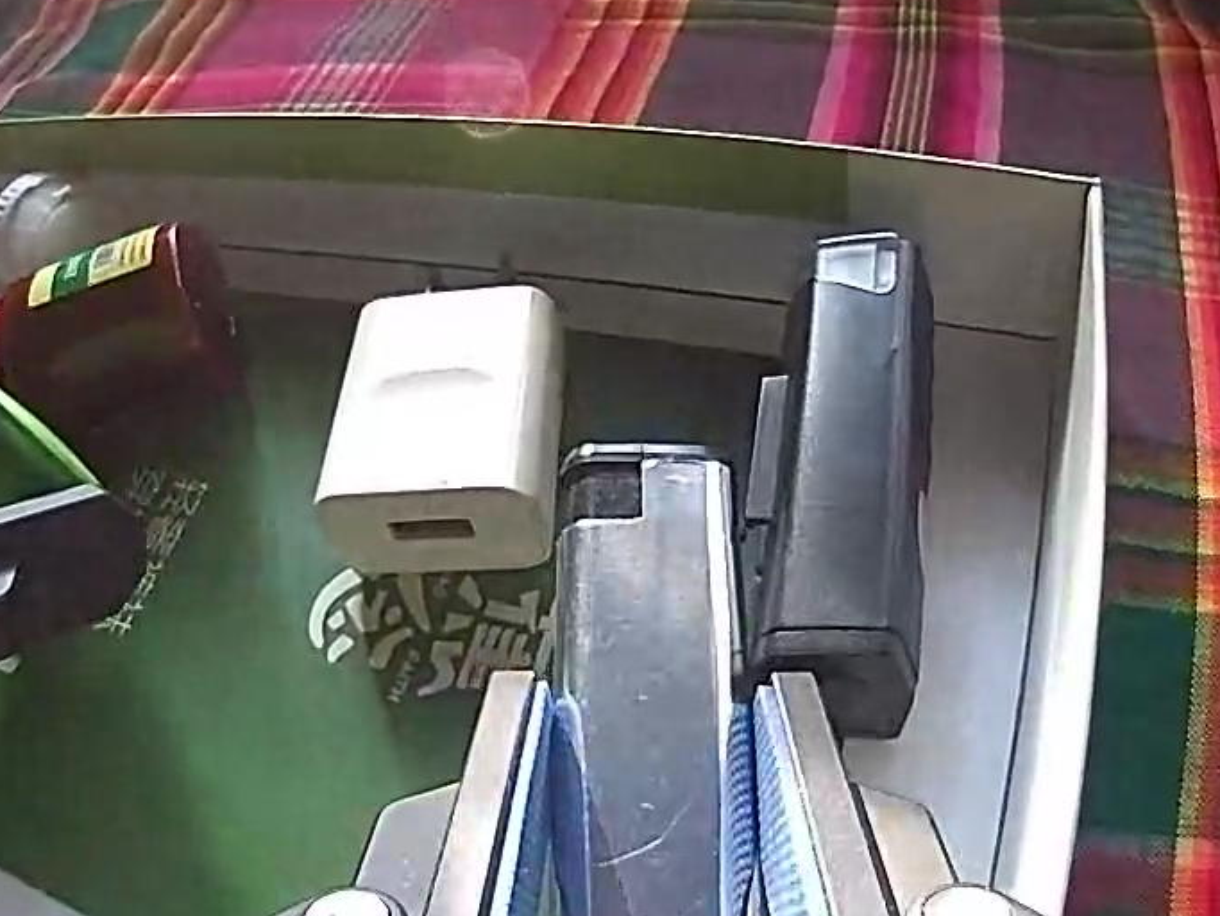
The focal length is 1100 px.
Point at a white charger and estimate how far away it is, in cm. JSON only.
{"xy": [444, 435], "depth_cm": 15.2}
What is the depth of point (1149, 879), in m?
0.122
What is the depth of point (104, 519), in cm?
13.4
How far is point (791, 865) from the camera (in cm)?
8.8
